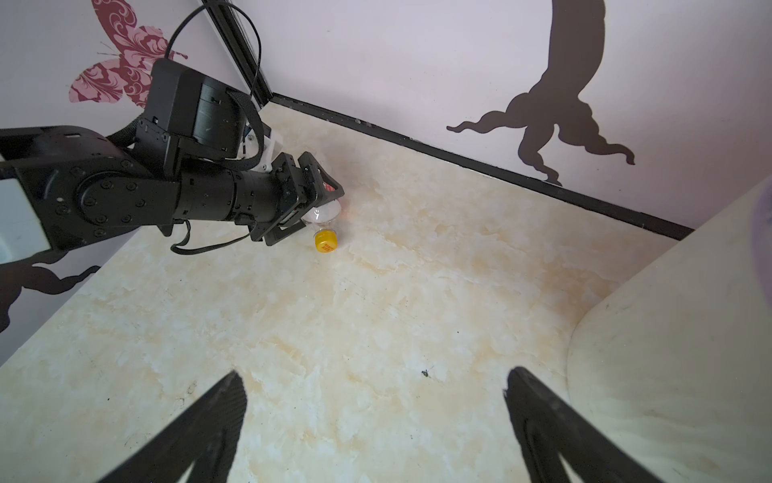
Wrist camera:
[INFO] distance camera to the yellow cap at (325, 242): 0.383 meters
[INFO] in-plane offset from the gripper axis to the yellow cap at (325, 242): left: 0.075 meters; down: 0.096 meters
